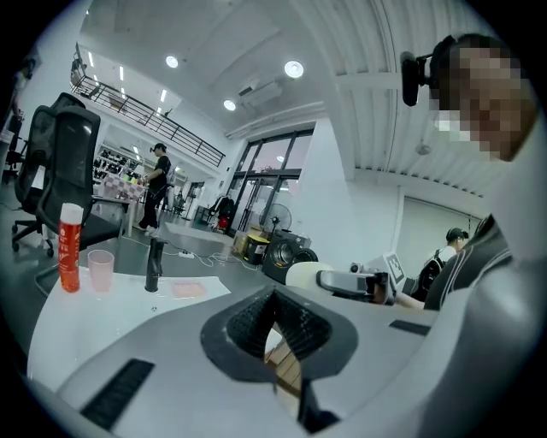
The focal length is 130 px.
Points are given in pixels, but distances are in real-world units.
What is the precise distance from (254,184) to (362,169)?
3519mm

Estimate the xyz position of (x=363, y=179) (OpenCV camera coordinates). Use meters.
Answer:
(1.906, -0.848, 2.320)

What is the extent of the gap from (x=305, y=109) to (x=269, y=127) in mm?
1630

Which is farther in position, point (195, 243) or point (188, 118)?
point (188, 118)

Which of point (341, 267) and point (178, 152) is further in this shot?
point (178, 152)

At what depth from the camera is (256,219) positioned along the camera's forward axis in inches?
164.41

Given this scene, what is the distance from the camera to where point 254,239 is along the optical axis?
2.58 meters

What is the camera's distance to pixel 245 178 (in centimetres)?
497.7

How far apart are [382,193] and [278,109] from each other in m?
4.86

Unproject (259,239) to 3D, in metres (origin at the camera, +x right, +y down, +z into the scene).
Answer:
(-0.282, 0.410, 2.654)

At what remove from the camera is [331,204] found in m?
2.61

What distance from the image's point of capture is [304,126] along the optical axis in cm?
384.0

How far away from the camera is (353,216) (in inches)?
90.64

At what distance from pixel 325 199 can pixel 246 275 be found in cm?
220.0

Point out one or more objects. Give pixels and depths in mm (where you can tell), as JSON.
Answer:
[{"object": "pink cup", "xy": [101, 270]}, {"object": "orange bottle", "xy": [70, 249]}, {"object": "pink soap dish", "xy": [188, 289], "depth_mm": 399}]

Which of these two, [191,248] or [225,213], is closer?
[191,248]

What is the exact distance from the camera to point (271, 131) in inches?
179.08

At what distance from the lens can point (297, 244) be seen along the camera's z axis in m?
2.02
